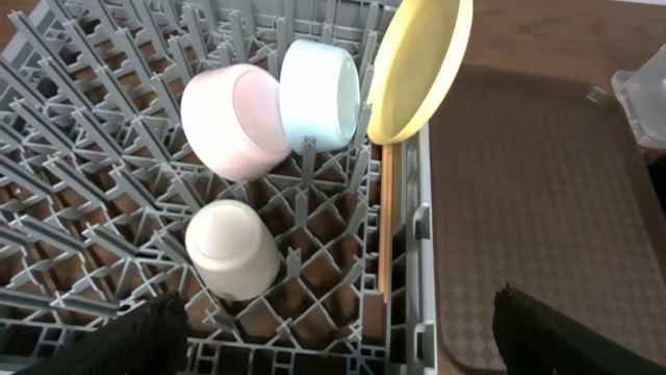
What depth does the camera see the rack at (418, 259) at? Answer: 29.4 centimeters
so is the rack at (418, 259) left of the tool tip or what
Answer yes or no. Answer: no
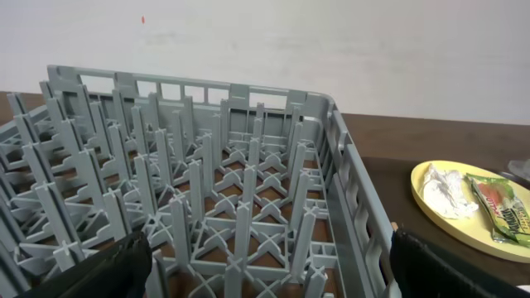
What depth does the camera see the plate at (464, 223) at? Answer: 34.5 centimeters
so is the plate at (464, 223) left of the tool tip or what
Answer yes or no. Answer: no
